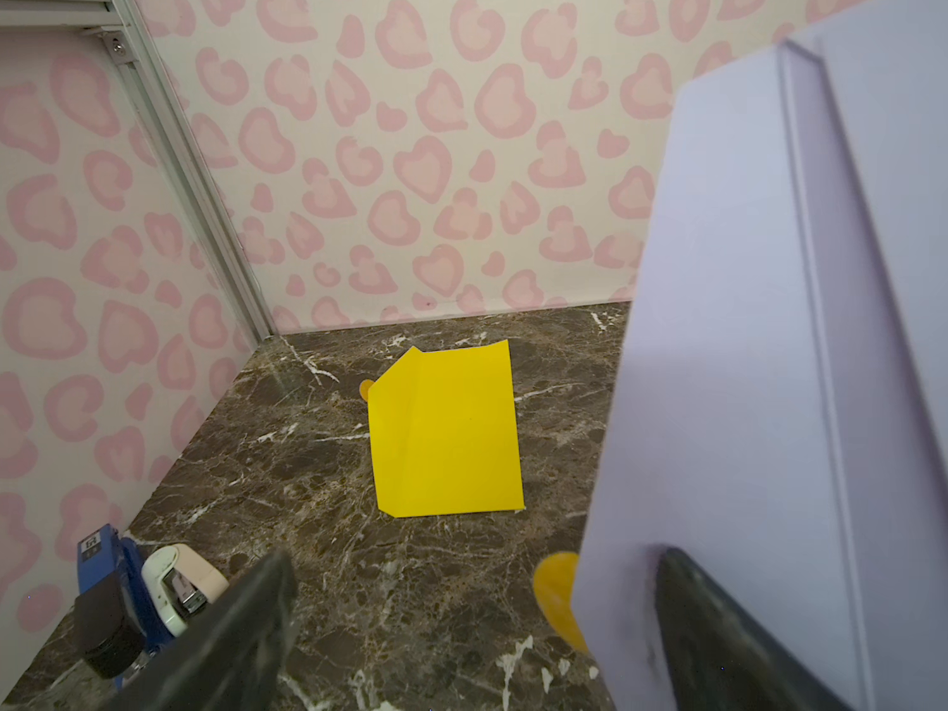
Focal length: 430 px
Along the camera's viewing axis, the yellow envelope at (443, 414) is 17.7 in out.
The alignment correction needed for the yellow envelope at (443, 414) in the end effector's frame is 1.1 in to the left and 7.5 in down.
